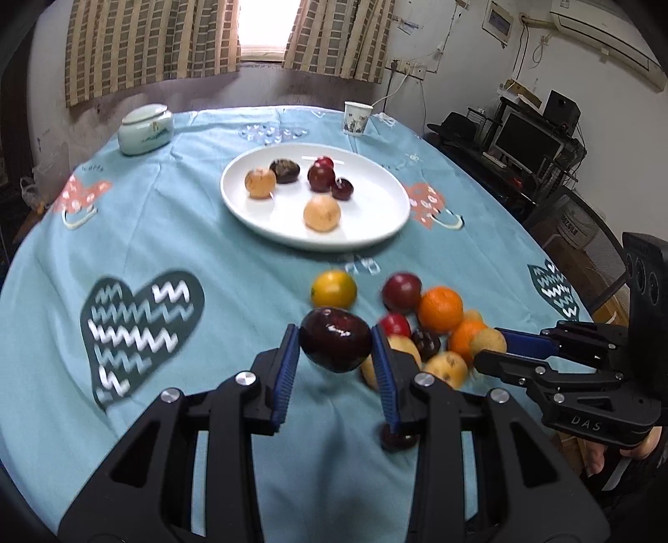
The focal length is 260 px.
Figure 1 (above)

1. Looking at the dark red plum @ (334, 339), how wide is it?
My estimate is 3.4 cm.
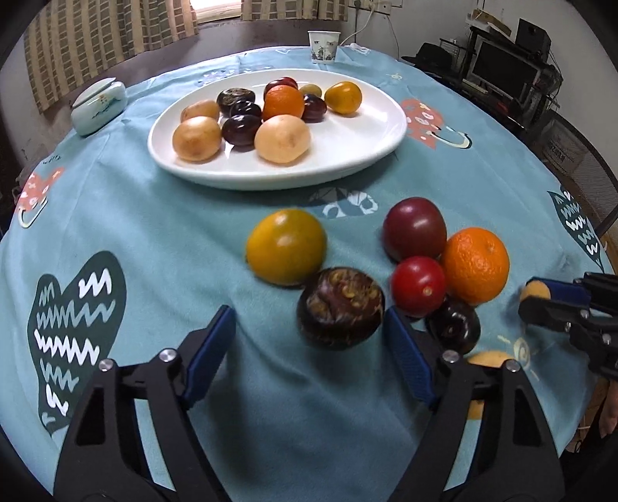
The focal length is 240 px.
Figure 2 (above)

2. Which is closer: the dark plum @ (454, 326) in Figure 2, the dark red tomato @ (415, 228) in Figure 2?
The dark plum is closer to the camera.
